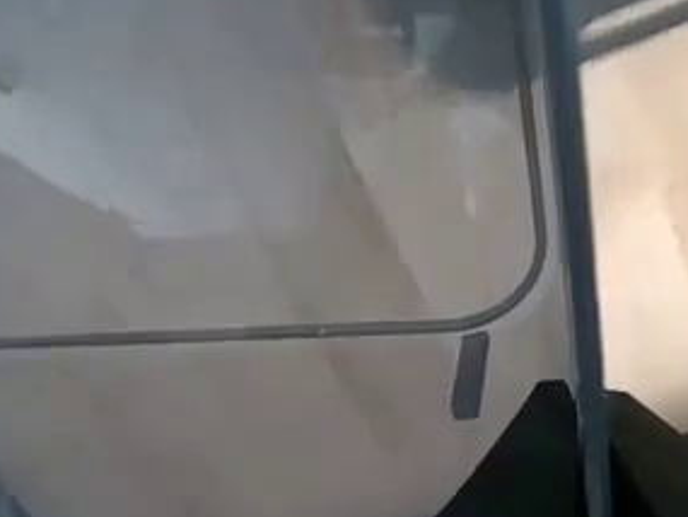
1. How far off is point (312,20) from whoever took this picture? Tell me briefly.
It's about 22.9 centimetres away.
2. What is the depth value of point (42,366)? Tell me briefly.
28.6 centimetres.
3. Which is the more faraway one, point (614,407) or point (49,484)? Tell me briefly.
Point (49,484) sits farther back.
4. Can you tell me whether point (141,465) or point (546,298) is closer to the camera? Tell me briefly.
Point (546,298) is closer to the camera.
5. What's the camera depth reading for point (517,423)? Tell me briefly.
Around 8.6 centimetres.
